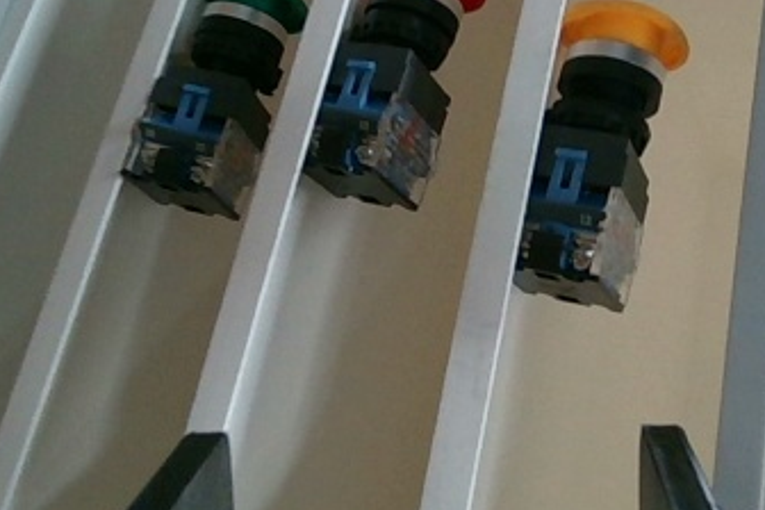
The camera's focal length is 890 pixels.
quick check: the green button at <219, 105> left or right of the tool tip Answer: Left.
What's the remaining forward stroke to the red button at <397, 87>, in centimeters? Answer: 9.0 centimeters.
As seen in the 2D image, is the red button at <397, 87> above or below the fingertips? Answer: Above.
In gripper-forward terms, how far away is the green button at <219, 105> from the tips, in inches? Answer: 4.5 inches.
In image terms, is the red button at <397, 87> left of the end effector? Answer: Yes.
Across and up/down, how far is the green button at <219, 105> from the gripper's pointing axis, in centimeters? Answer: Left: 7.5 centimeters / up: 6.0 centimeters.
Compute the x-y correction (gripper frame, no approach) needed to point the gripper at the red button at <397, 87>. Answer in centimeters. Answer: Left: 1.7 centimeters / up: 6.7 centimeters.
